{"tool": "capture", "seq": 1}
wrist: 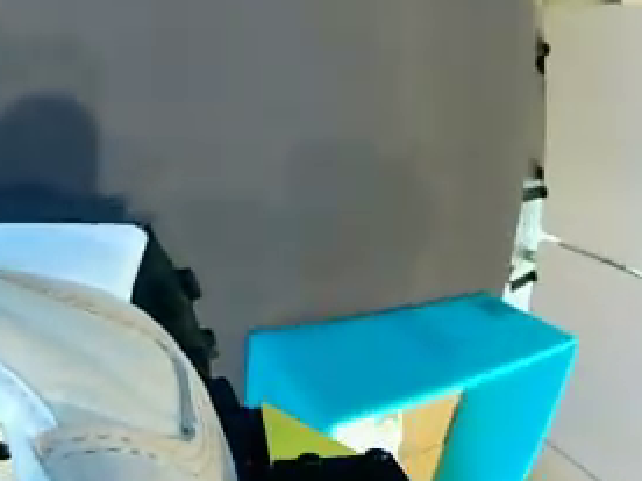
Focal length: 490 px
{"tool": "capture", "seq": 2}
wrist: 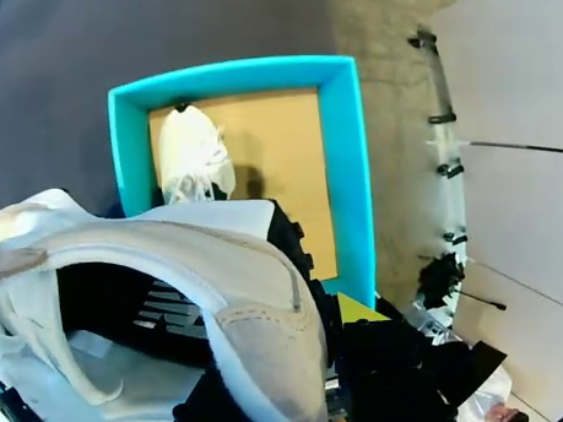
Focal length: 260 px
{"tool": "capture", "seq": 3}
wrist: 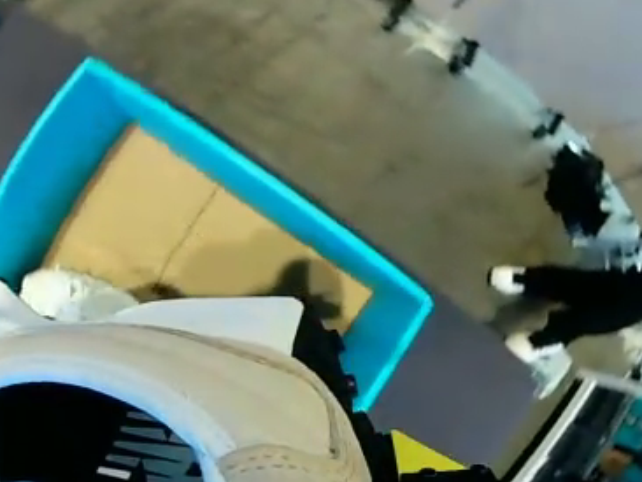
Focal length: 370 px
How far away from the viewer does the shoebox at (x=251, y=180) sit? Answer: I'd say 0.290 m.
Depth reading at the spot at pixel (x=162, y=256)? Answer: Depth: 0.382 m.
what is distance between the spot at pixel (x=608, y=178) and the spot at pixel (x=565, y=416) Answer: Around 1.172 m, point to point.
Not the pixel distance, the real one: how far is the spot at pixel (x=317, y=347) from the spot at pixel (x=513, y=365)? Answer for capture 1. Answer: Estimated: 0.169 m.
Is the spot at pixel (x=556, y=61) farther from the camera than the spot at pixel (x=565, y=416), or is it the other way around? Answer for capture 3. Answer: Probably the spot at pixel (x=565, y=416).
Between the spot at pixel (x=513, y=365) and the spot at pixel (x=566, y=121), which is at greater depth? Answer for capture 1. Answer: The spot at pixel (x=566, y=121) is further away.
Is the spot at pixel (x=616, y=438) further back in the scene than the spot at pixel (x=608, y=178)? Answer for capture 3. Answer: no
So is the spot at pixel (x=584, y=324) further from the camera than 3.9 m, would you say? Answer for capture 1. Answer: no
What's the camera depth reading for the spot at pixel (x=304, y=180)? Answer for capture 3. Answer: It's 1.214 m away.
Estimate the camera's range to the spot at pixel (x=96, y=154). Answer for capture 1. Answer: The camera is 0.308 m from the spot at pixel (x=96, y=154).
